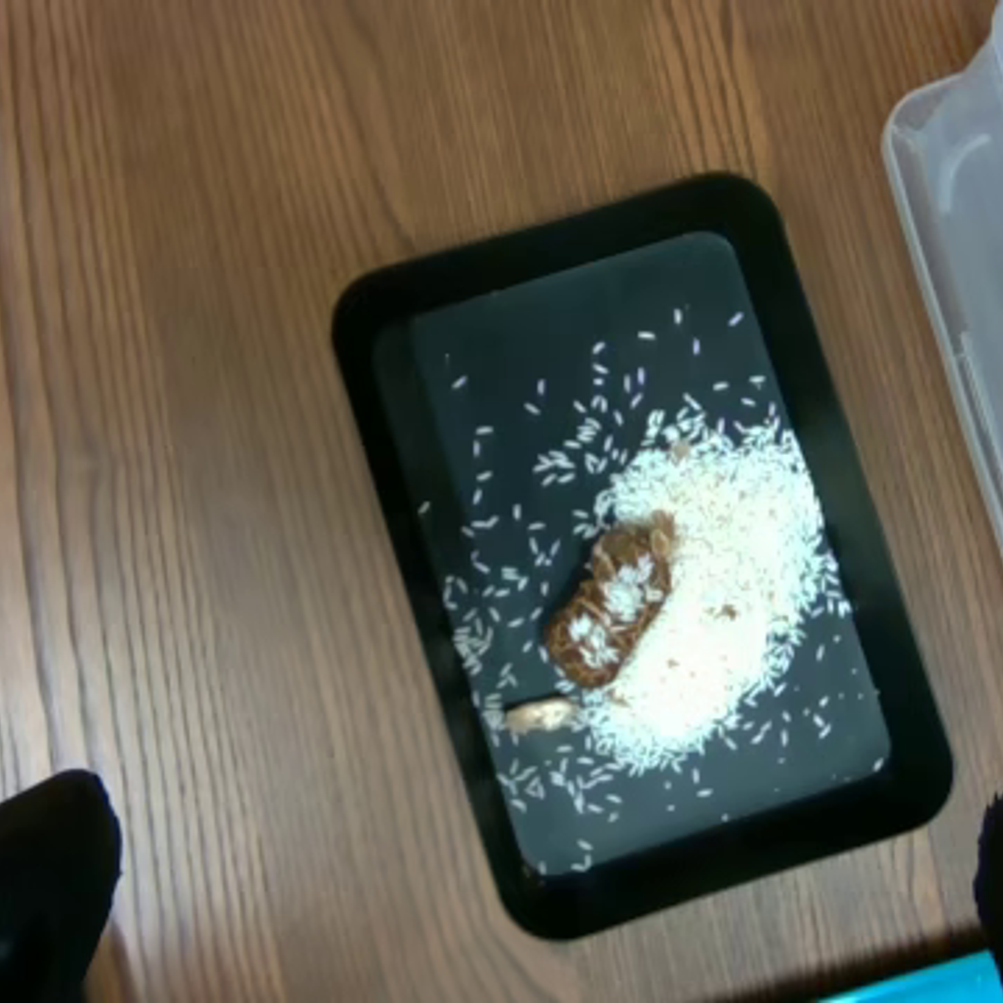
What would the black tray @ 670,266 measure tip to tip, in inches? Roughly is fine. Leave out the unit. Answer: 11
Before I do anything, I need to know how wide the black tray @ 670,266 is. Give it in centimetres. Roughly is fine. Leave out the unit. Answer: 20
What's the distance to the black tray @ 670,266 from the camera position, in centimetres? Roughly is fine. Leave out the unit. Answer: 40
